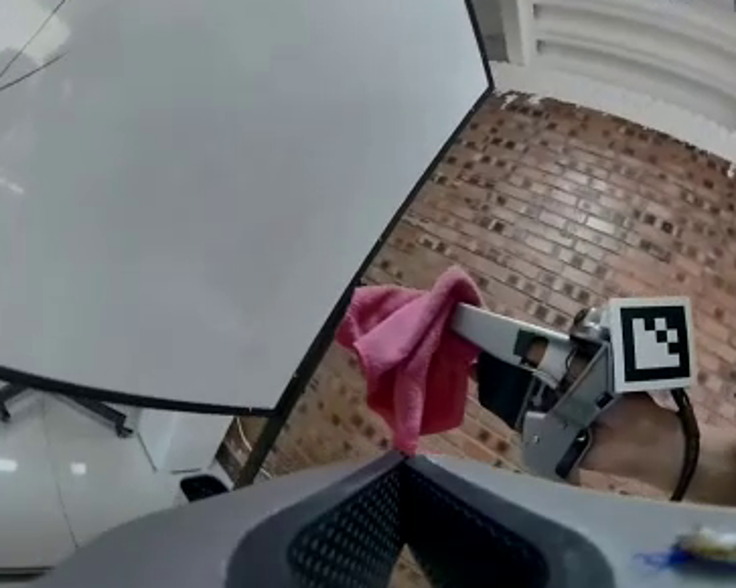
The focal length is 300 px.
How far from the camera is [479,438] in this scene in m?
0.929

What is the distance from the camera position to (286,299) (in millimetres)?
454

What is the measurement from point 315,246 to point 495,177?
1.092m

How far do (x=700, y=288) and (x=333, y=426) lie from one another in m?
1.486

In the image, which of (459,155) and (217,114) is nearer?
(217,114)

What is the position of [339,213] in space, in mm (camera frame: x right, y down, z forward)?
(-45, -121, 465)

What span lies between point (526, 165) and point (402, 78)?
1013 millimetres

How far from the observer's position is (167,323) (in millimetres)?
337

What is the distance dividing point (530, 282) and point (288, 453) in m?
1.183

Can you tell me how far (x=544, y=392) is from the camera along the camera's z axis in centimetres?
19.1

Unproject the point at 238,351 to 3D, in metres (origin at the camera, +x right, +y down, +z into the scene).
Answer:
(-0.181, 0.079, 0.424)

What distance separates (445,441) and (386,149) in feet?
3.058

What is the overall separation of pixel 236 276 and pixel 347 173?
214mm

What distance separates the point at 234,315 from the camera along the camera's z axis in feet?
1.313

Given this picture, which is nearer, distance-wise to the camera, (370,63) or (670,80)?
(370,63)

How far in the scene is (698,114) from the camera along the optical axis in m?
0.922

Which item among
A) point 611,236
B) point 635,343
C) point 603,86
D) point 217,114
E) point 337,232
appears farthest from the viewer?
point 603,86

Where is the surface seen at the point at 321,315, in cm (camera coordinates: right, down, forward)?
(-7.8, 3.5, 52.0)

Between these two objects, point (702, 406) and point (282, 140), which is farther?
point (702, 406)

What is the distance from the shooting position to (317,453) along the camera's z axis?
1159 mm

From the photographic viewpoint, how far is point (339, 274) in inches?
20.37

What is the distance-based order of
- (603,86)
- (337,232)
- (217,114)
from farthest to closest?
(603,86)
(337,232)
(217,114)

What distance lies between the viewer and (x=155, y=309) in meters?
0.322
